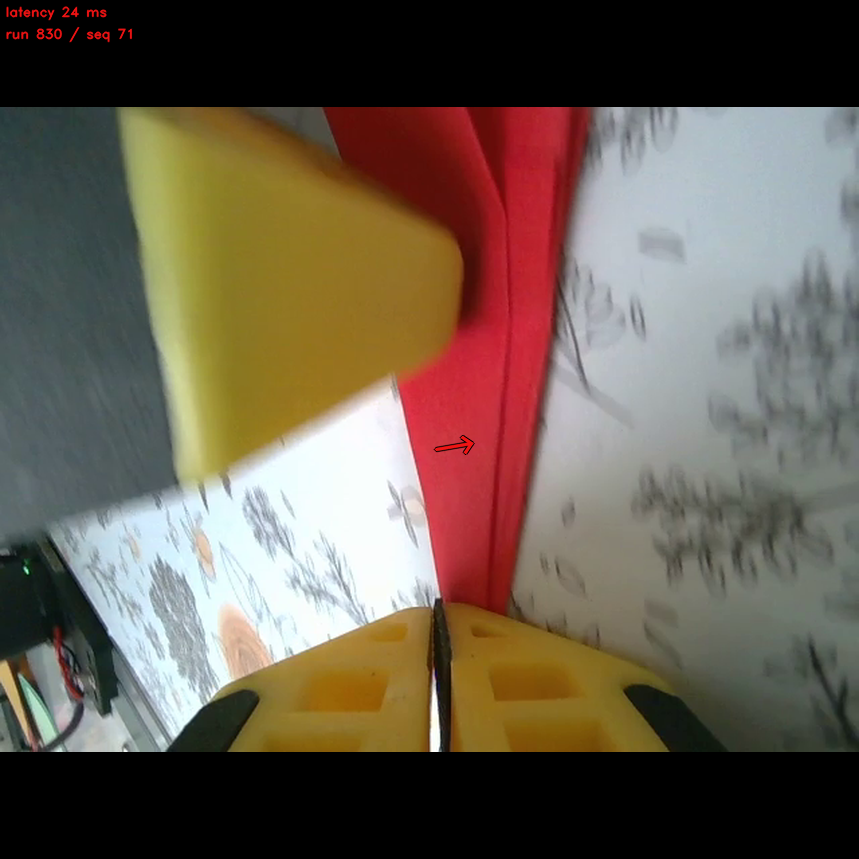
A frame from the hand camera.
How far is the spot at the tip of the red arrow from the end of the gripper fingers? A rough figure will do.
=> Measured from the fingertips, the spot at the tip of the red arrow is 4 centimetres away.
